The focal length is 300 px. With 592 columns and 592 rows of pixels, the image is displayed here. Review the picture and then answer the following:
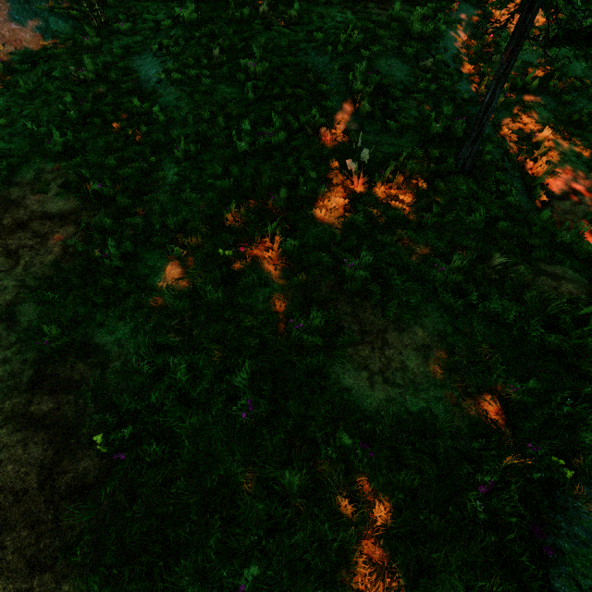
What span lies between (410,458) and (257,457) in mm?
1527

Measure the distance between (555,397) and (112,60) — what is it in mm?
10652

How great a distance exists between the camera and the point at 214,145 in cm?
523

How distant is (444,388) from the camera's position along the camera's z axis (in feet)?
10.7

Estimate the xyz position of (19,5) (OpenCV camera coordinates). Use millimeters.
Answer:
(-7003, -7379, 7508)

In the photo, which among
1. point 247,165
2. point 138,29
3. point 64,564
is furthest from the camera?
point 138,29

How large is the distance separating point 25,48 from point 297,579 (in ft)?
39.6

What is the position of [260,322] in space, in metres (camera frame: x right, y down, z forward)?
(-0.45, 0.33, 3.74)

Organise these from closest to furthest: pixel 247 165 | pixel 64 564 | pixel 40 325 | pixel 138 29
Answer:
pixel 64 564, pixel 40 325, pixel 247 165, pixel 138 29

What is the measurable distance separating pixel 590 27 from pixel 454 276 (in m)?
3.46

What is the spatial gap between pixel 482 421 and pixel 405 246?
2.38 metres

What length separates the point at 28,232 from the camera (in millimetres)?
4672

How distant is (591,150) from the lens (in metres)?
6.88

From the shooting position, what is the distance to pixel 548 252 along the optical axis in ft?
14.9

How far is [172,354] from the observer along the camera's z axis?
3.46 metres

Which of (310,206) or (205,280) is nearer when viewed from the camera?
(205,280)

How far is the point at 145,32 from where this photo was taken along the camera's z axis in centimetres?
765

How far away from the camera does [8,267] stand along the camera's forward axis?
14.0ft

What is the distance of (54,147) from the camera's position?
18.5ft

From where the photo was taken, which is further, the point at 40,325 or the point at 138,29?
the point at 138,29

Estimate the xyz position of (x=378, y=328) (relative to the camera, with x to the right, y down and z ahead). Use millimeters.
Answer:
(1019, 404, 3645)

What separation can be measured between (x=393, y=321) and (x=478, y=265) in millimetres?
1430
